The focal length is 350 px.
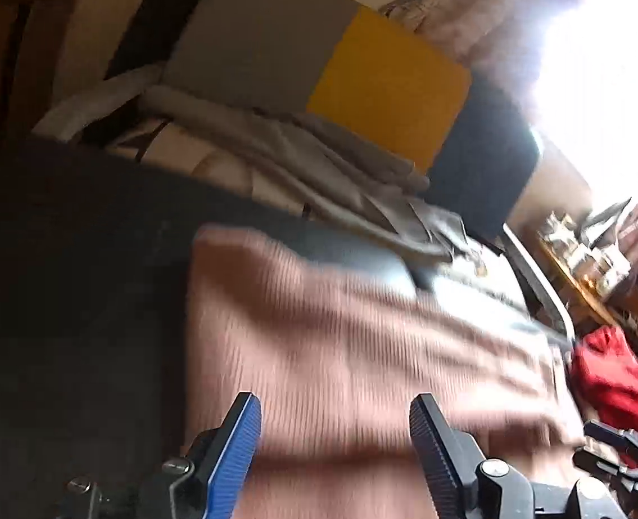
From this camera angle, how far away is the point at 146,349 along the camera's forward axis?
198 millimetres

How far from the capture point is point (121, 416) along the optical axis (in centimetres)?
15.7

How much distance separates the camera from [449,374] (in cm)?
25.1

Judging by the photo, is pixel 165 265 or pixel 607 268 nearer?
pixel 165 265

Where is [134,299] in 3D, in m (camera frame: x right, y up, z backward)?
(-0.132, -0.025, -0.221)

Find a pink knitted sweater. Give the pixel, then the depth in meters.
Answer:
(342,364), 0.222 meters

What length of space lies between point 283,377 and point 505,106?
40.96 inches

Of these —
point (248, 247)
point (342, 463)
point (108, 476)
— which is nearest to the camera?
point (108, 476)

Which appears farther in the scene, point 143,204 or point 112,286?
point 143,204

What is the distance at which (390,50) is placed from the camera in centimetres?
75.7

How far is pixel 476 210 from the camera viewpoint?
3.245ft

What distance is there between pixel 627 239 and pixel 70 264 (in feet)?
6.617

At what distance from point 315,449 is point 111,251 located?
0.213 meters

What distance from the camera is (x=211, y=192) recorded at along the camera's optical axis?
371 millimetres

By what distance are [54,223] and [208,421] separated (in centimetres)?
22.0

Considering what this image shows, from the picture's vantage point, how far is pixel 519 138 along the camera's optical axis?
922 mm

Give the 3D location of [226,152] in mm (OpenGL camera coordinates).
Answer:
(-183, 214, -651)

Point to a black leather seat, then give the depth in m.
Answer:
(77, 263), 0.219 m

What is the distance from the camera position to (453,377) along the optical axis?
24.9 cm
